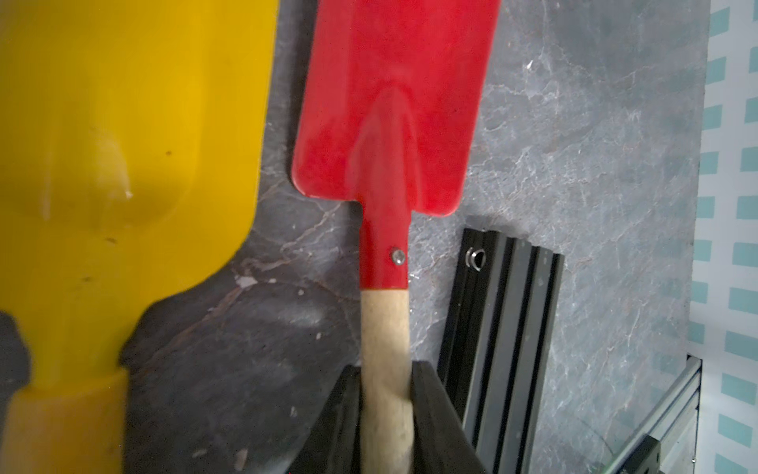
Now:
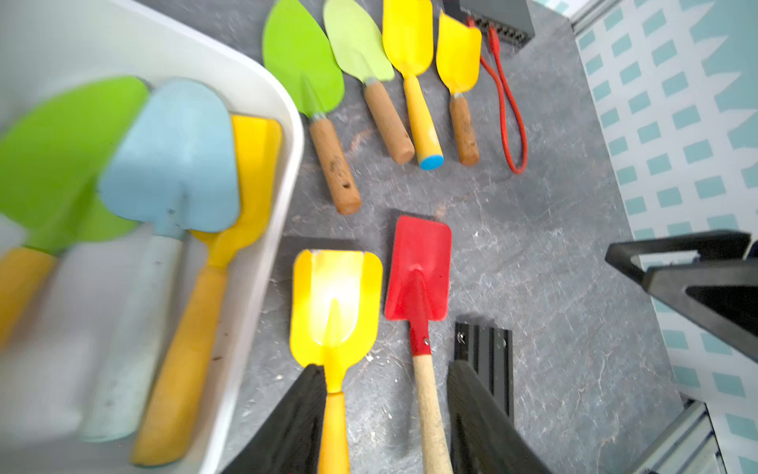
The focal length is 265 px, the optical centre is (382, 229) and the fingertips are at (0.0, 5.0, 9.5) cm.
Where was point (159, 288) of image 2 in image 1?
out of view
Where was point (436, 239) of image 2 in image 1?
[455, 13]
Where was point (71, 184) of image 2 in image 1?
out of view
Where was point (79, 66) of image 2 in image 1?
out of view
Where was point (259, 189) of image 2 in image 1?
out of view
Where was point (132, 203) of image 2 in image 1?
out of view
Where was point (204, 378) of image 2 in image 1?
out of view
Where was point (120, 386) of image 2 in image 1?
out of view
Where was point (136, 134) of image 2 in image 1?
out of view
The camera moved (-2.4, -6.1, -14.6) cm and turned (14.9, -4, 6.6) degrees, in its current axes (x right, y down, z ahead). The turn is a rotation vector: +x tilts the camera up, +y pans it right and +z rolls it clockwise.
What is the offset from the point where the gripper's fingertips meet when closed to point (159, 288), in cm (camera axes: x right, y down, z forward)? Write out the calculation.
Same point in image 1: out of view, so can't triangulate
Depth by eye: about 16.0 cm
Right of the camera: about -13.5 cm
Down from the camera: about 3.3 cm
Offset = (right, down, depth) - fingertips = (-13.5, 3.3, 16.0) - (0.0, 5.0, 9.5) = (-13.5, -1.7, 6.5) cm
Between the fingers? no
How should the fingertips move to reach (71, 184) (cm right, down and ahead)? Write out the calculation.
Same point in image 1: out of view, so can't triangulate
Depth by eye: about 15.8 cm
Right of the camera: about -18.6 cm
Down from the camera: about -2.5 cm
Offset = (right, down, depth) - fingertips = (-18.6, -2.5, 15.8) - (0.0, 5.0, 9.5) = (-18.6, -7.5, 6.3) cm
Between the fingers? no
